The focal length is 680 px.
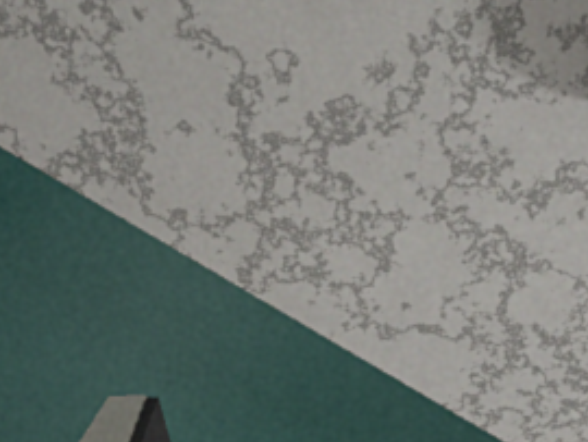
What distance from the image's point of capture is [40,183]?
1.505 metres

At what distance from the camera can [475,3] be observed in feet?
1.284

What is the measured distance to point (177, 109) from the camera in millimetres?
448

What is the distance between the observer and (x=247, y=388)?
1.684 meters

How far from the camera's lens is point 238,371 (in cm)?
166.3

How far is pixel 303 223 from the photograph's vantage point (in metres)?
0.471
